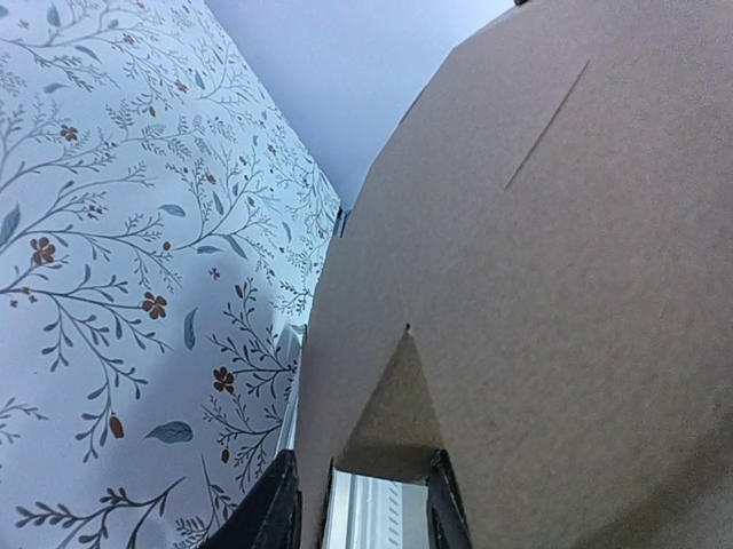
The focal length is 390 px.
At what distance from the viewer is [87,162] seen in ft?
0.631

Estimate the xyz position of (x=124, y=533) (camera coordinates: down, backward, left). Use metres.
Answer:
(0.113, -0.117, 0.101)

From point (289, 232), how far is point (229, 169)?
0.316 feet

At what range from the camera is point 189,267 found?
0.247 meters

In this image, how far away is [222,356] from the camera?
0.780ft

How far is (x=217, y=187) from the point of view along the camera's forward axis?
0.323 m

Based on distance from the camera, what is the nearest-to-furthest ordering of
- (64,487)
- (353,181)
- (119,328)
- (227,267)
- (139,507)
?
1. (64,487)
2. (139,507)
3. (119,328)
4. (227,267)
5. (353,181)

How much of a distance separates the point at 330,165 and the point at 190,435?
23.30 inches

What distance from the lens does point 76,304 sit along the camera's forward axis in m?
0.154

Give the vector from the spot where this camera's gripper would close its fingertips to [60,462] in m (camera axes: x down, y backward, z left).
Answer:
(0.026, -0.018, 0.122)

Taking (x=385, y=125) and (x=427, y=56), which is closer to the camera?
(x=427, y=56)

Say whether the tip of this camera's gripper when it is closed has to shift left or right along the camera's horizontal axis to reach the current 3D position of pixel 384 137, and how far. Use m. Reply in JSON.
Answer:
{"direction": "right", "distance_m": 0.037}

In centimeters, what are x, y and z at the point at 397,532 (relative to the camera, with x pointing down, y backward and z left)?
(24.4, -30.2, -3.2)

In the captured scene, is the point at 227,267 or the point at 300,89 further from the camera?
the point at 300,89

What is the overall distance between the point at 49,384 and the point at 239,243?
0.210 m

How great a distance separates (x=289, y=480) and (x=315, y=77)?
2.153 feet

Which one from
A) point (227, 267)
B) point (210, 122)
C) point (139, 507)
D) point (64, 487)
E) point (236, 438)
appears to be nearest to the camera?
point (64, 487)

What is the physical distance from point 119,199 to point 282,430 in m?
0.188

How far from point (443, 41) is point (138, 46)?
0.487 meters

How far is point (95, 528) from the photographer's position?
10.7 cm

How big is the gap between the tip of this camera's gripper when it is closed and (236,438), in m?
0.149

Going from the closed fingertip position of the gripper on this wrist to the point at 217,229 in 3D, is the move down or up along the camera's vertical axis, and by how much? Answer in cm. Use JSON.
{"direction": "up", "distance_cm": 8.4}

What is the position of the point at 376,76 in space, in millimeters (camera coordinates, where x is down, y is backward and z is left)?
(-330, -615, -22)

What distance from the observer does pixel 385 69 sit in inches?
23.92

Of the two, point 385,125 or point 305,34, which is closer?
point 305,34

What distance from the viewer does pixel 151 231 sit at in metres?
0.227

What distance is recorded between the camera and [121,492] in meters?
0.129
